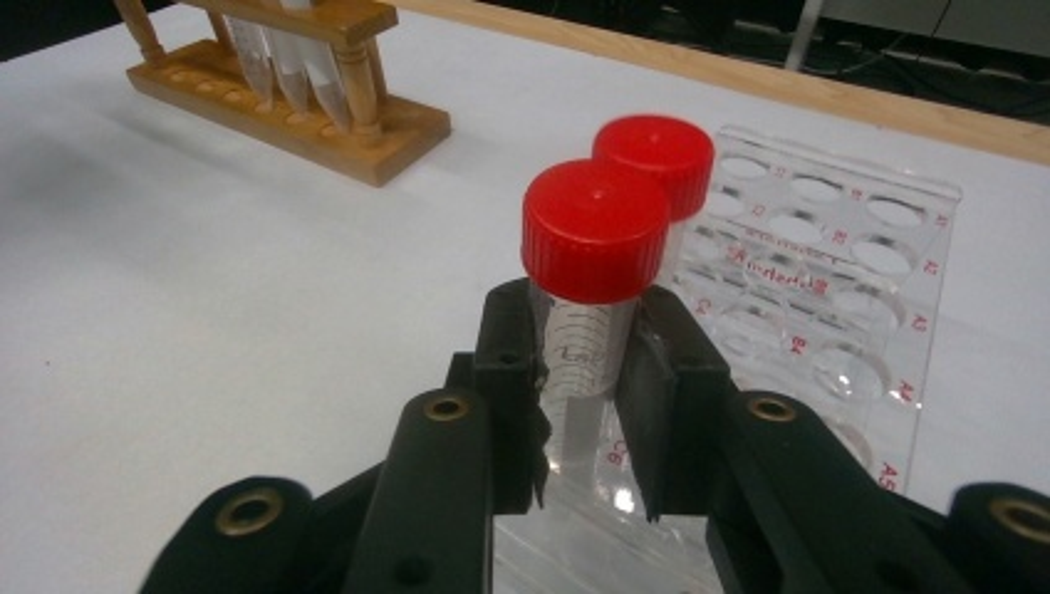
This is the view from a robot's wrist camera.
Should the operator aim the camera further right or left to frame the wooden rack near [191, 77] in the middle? left
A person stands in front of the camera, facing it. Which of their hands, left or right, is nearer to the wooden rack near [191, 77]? right
